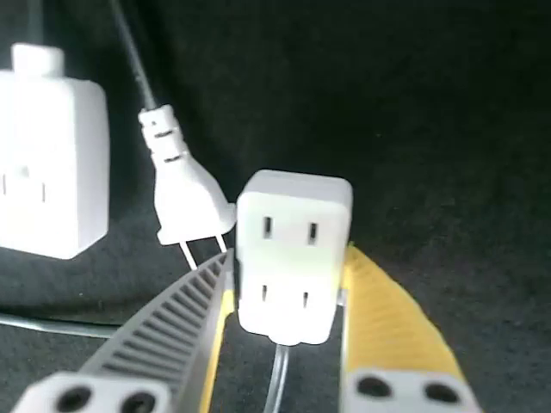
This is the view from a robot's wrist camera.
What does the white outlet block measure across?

roughly 0.033m

